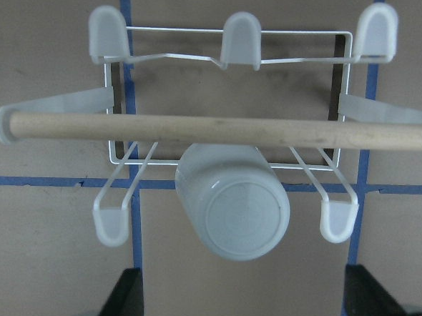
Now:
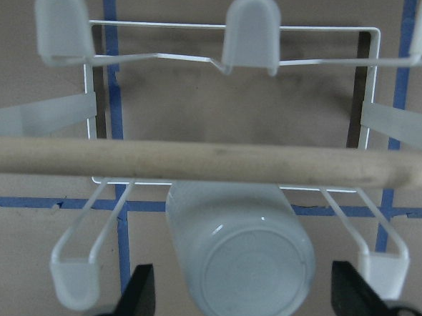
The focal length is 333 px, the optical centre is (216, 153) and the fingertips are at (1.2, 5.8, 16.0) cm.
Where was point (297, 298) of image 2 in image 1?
[277, 235]
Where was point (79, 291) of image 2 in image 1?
[114, 232]
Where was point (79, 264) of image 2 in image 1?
[114, 210]
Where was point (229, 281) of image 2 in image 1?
[226, 221]
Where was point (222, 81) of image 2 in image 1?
[220, 76]
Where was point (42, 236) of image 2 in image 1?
[66, 210]
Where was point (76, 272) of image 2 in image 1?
[112, 216]
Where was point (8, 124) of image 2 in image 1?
[55, 109]
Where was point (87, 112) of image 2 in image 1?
[107, 103]
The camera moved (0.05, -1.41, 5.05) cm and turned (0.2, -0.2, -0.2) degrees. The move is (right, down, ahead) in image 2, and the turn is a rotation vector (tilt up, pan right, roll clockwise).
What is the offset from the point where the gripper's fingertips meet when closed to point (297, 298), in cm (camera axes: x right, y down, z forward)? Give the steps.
In image 1: (277, 235)
Lens distortion: small
With the camera's turn undone = (277, 235) rotated by (-0.2, 0.2, 0.2) degrees = (278, 237)
Parallax in y = 237 − 298 = -61 px
Pixels from centre = 237 − 153 = 84 px
Depth = (focal length × move down − pixels from centre × move ahead) ÷ parallax = (333 × (-1.41) − 84 × 5.05) ÷ (-61) = (-469.53 − 424.2) ÷ (-61) = -893.73 ÷ (-61) = 14.7 cm
Right of the camera = (x − centre x) × depth ÷ focal length = (297 − 216) × 14.7 ÷ 333 = 3.6 cm
Down from the camera = (y − centre y) × depth ÷ focal length = (298 − 153) × 14.7 ÷ 333 = 6.4 cm
From the fingertips = (right, down, depth) − fingertips = (3.6, 6.4, 14.7) − (1.2, 5.8, 16.0) = (2.4, 0.6, -1.3) cm
Between the fingers? maybe
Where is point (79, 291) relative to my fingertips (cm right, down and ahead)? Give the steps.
In image 1: (114, 232)
Lens distortion: small
With the camera's turn undone = (114, 232) rotated by (-0.2, 0.2, 0.2) degrees = (115, 233)
Parallax in y = 233 − 291 = -58 px
Pixels from centre = 233 − 153 = 80 px
Depth = (focal length × move down − pixels from centre × move ahead) ÷ parallax = (333 × (-1.41) − 80 × 5.05) ÷ (-58) = (-469.53 − 404) ÷ (-58) = -873.53 ÷ (-58) = 15.1 cm
Right of the camera = (x − centre x) × depth ÷ focal length = (79 − 216) × 15.1 ÷ 333 = -6.2 cm
Down from the camera = (y − centre y) × depth ÷ focal length = (291 − 153) × 15.1 ÷ 333 = 6.3 cm
From the fingertips = (right, down, depth) − fingertips = (-6.2, 6.3, 15.1) − (1.2, 5.8, 16.0) = (-7.4, 0.5, -0.9) cm
Between the fingers? no
